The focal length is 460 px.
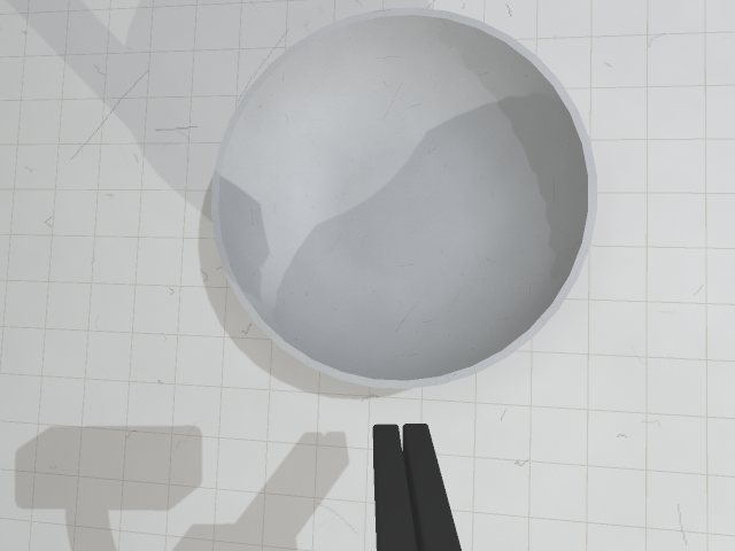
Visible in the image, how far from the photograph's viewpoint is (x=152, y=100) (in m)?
0.232

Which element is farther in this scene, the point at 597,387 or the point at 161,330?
the point at 161,330

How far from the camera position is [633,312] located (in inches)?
7.79

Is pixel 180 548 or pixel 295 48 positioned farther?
pixel 180 548

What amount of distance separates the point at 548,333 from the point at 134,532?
214 millimetres

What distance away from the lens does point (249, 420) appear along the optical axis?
21.6cm

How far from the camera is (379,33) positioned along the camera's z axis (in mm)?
184

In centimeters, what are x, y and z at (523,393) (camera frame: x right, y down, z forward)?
(6.8, 5.1, 20.2)

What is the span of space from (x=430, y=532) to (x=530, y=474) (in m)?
0.121

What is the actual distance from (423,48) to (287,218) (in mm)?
91

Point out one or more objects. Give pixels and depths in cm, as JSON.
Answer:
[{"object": "bowl", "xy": [404, 198], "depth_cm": 20.9}]

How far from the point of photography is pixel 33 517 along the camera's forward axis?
0.227m

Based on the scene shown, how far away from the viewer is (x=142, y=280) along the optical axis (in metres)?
0.227

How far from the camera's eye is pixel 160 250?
22.7 cm

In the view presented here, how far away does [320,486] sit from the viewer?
21.0 centimetres

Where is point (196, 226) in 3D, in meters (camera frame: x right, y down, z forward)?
(-0.083, -0.024, 0.225)

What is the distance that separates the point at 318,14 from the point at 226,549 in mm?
257

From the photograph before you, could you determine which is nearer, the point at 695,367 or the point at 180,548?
the point at 695,367
